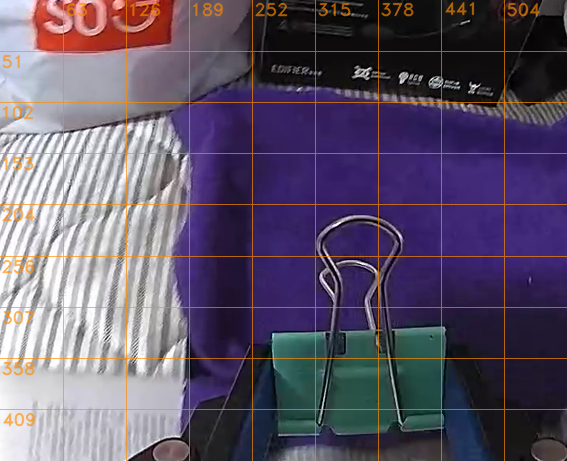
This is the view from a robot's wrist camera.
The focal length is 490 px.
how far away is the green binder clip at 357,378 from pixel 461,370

I'd say 24 millimeters.

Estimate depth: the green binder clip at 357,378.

Somewhere near 109 millimeters.

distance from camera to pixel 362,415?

Roughly 110 millimeters from the viewpoint.

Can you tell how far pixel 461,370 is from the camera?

Depth: 98 millimeters.

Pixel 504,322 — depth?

That's 254 millimeters.

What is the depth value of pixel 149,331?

Roughly 245 millimeters from the viewpoint.

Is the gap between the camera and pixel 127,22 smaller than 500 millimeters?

yes

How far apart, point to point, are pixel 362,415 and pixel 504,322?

Roughly 179 millimeters in a straight line.

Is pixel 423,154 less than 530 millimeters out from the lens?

yes

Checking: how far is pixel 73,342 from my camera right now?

I'd estimate 236 millimeters.

